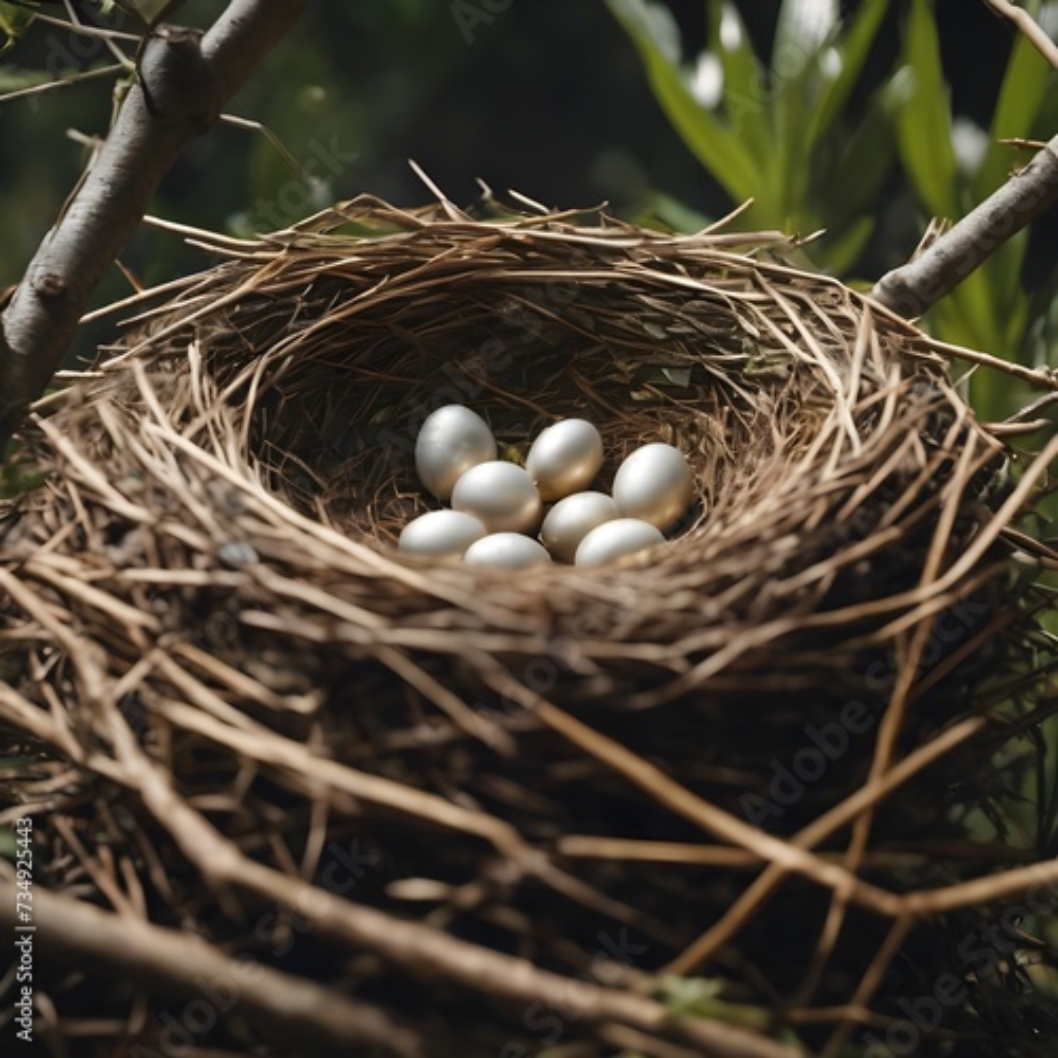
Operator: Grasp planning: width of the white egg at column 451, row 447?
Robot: 16 millimetres wide.
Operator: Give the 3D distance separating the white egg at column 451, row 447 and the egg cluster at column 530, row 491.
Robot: About 23 millimetres apart.
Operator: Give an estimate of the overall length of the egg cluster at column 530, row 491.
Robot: It's about 65 millimetres long.
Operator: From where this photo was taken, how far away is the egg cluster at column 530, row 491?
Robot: 547 millimetres, roughly.
